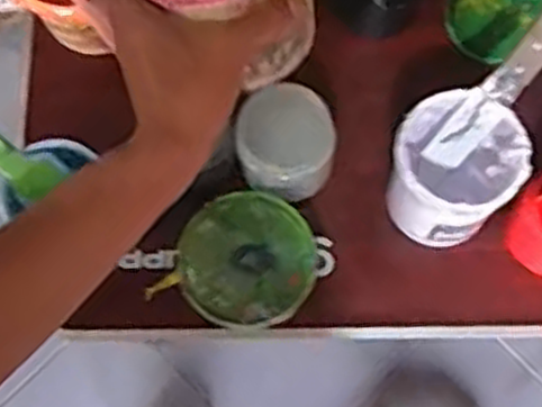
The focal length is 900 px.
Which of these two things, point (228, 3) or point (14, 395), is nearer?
point (228, 3)

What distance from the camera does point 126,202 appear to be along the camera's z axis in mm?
515

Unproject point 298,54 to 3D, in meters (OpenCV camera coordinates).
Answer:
(0.019, -0.104, 0.621)

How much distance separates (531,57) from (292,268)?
0.859ft

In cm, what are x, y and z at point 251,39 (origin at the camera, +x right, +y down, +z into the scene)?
(-1.2, -9.8, 53.5)

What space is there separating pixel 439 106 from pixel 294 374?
0.869 meters

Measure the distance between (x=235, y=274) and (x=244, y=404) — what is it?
0.776 m

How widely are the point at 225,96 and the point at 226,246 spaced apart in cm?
25.1

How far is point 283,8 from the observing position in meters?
0.559

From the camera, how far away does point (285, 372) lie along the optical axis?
149.4cm

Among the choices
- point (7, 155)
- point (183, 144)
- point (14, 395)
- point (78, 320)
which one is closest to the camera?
point (183, 144)

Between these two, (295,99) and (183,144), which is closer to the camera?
(183,144)

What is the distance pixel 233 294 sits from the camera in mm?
761

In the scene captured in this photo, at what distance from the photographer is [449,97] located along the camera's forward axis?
0.696m

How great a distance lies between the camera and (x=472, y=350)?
145.2 cm

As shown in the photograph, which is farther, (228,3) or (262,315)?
(262,315)

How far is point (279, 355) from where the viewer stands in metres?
1.498

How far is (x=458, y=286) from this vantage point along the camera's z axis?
0.814 metres

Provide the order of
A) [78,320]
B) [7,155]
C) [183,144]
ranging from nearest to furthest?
[183,144] < [7,155] < [78,320]

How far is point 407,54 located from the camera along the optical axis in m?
0.874

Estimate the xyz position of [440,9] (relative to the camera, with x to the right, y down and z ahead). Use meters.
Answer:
(0.163, -0.186, 0.852)

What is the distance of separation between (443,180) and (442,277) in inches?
4.02

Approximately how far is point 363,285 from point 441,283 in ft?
0.234
